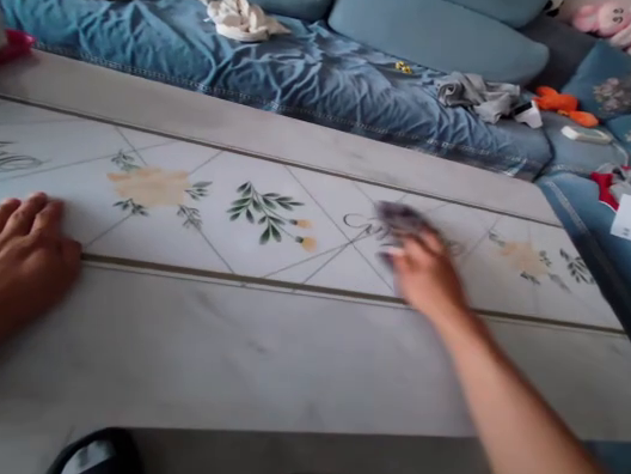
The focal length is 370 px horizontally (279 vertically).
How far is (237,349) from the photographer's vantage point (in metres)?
0.417

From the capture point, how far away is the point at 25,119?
50.6cm

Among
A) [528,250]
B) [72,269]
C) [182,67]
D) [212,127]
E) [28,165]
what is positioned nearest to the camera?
[72,269]

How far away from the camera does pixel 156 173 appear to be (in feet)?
1.682

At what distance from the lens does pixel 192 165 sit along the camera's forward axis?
54.0cm

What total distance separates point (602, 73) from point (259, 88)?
146.0 cm

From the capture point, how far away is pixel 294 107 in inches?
37.37

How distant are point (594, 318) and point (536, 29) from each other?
1478 mm

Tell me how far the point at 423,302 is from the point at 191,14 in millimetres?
1126

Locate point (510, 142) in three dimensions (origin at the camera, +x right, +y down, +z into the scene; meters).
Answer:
(0.603, -0.383, 1.050)

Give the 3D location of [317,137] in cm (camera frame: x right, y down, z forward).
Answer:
(0.4, -24.4, 66.3)

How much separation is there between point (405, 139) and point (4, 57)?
86.4cm

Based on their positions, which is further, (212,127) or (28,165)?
(212,127)

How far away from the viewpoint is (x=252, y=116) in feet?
2.107

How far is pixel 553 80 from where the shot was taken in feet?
4.507

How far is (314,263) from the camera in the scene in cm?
49.7

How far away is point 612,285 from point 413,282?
2.401 feet

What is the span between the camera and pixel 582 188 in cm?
102.9

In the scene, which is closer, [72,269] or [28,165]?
[72,269]

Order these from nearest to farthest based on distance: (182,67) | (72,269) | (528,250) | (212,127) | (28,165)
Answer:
(72,269), (28,165), (212,127), (528,250), (182,67)

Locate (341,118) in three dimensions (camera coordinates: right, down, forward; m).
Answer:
(0.072, -0.438, 0.983)

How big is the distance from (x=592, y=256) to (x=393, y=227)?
0.720 meters
